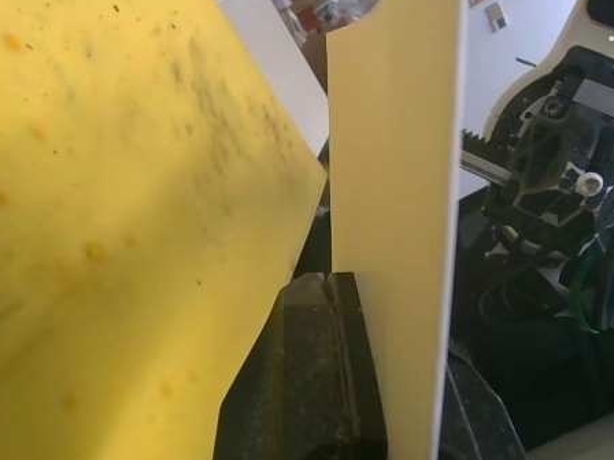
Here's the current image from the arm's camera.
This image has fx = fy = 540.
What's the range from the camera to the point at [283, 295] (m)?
Approximately 0.082 m.
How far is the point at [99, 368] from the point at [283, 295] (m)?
Approximately 0.104 m.
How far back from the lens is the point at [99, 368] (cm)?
Depth: 16.1 cm.
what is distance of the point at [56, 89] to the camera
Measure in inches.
Roughly 7.8 in.
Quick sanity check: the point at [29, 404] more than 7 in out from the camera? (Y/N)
N
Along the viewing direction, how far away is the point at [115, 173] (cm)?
About 20.9 cm from the camera.
